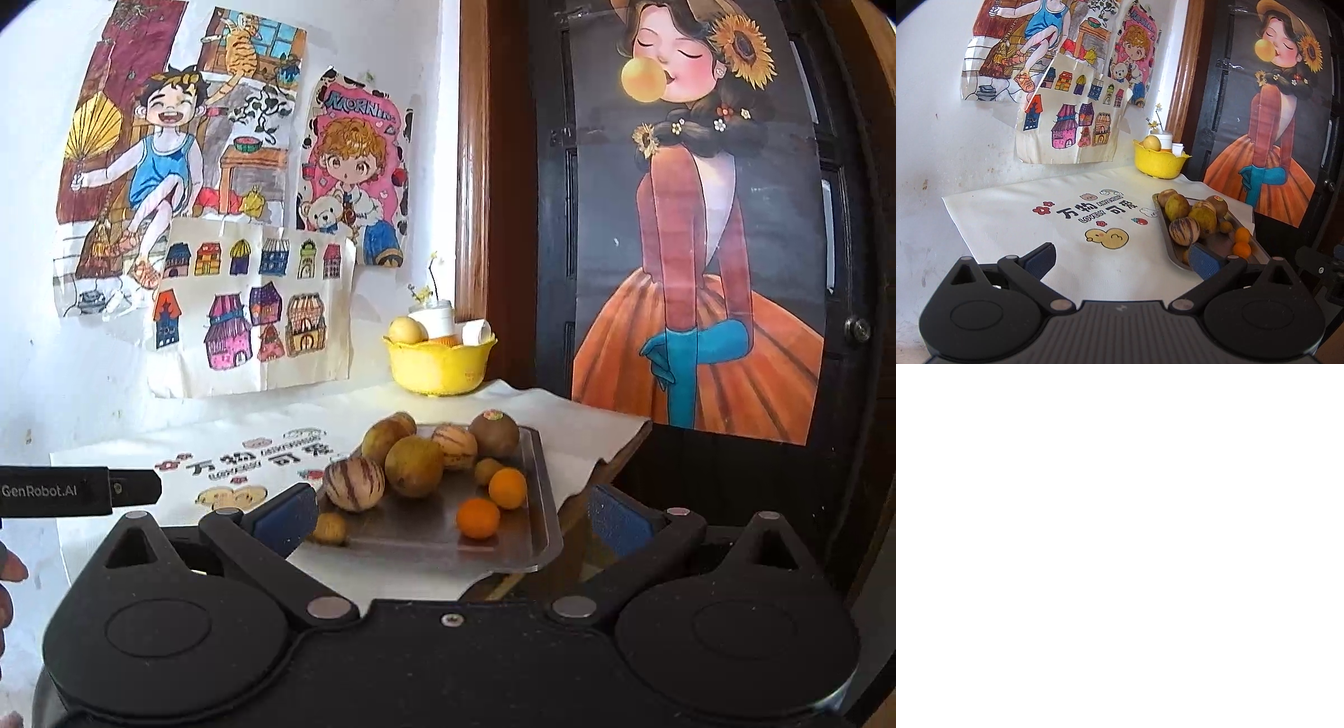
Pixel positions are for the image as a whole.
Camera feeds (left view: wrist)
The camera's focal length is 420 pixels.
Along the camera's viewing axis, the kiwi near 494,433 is 0.445 m out.
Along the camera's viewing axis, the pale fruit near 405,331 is 0.686 m out.
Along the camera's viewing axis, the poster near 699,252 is 0.757 m out.
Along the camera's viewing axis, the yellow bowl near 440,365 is 0.696 m out.
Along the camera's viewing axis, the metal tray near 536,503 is 0.334 m out.
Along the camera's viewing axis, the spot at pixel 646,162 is 0.775 m out.
